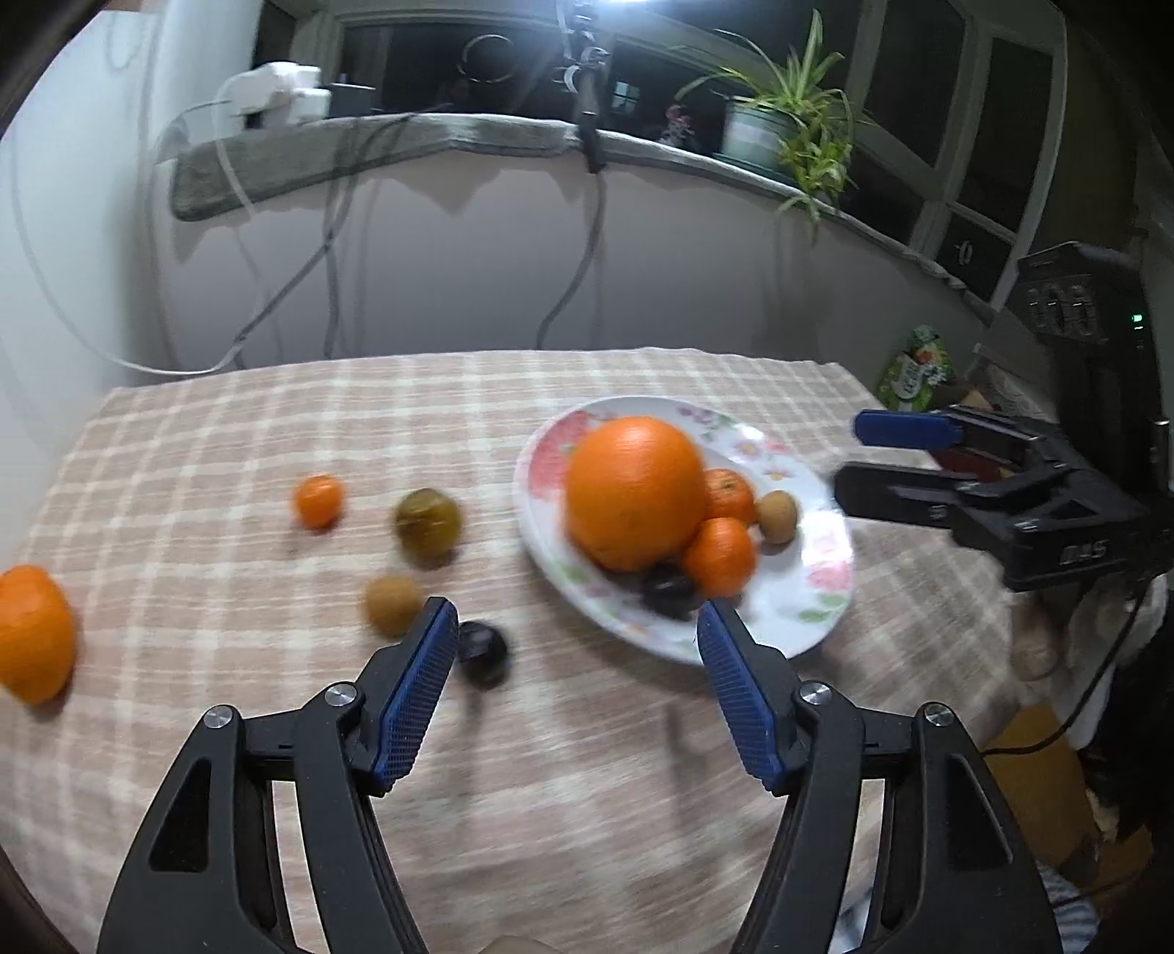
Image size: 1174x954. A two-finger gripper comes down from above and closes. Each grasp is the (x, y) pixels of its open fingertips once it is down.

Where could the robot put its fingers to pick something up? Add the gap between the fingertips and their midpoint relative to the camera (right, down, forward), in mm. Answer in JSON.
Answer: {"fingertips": [[277, 518], [366, 499]], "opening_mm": 50, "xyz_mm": [-131, 11, 203]}

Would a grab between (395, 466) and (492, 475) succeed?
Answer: No

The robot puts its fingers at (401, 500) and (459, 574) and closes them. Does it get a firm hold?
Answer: Yes

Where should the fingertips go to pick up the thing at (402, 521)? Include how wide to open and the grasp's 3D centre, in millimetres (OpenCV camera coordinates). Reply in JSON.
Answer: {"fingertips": [[374, 542], [488, 530]], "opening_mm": 55, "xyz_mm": [-69, 23, 204]}

